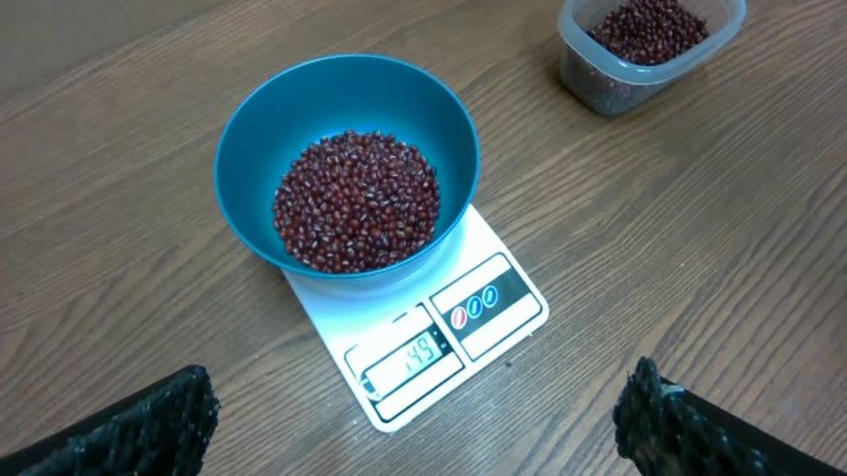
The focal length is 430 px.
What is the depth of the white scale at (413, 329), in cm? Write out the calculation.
Physical size ≈ 15.2 cm
Edges: (332, 357), (506, 248)
Size in pixels = √((506 - 332)² + (357 - 248)²) = 205 px
Distance = focal length · physical size / size in pixels = 430 · 15.2 / 205 = 31.9 cm
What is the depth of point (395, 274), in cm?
31.7
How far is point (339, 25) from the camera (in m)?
0.465
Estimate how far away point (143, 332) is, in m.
0.325
